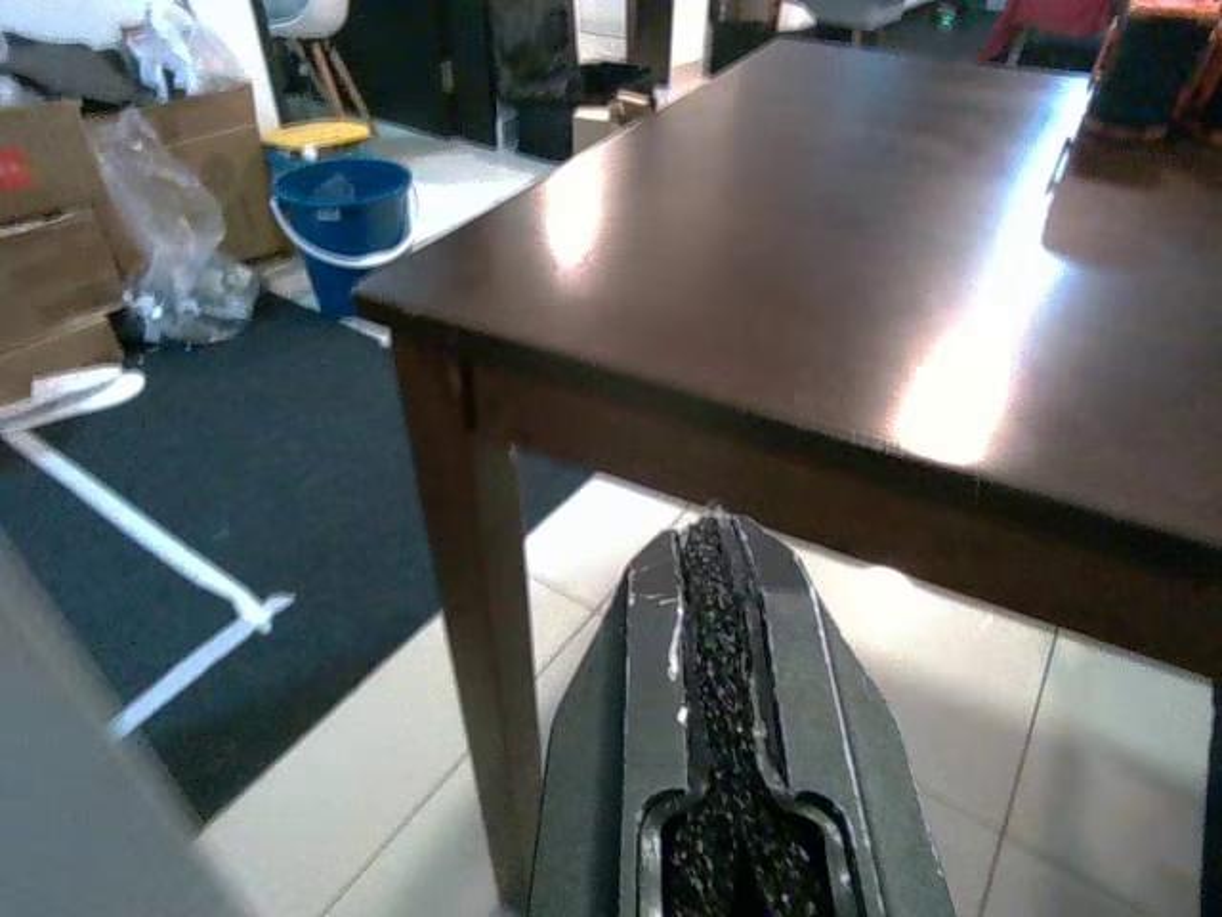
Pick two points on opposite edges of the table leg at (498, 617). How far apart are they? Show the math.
Actual size ≈ 5.3 cm
Edge pixels: (446, 627), (527, 612)
Apparent size = sqrt((527 - 446)^2 + (627 - 612)^2) = 82 px
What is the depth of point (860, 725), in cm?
7.0
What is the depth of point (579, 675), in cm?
8.1
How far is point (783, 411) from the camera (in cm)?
28.8
